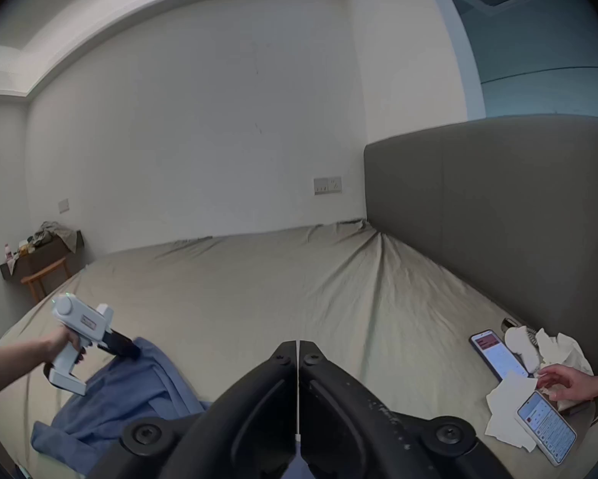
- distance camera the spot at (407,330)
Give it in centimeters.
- 43 centimeters
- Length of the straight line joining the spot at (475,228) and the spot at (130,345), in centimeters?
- 94 centimeters
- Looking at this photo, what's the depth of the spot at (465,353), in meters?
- 0.32 meters
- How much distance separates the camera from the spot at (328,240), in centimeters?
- 110 centimeters
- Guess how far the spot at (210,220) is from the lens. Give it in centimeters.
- 133 centimeters
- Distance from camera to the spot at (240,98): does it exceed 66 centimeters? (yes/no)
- yes
